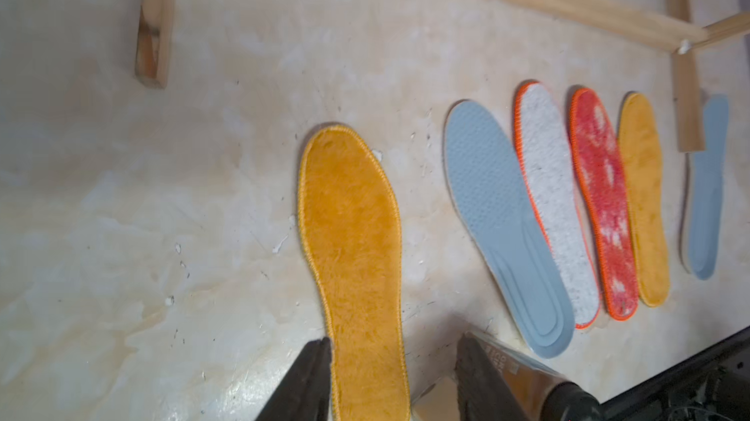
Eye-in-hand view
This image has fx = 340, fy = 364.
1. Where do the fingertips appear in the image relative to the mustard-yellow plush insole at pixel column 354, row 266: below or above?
below
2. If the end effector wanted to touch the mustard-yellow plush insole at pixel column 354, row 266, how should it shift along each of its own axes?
left by 2.6 cm / down by 9.1 cm / forward by 13.7 cm
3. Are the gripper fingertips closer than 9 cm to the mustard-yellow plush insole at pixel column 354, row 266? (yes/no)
no
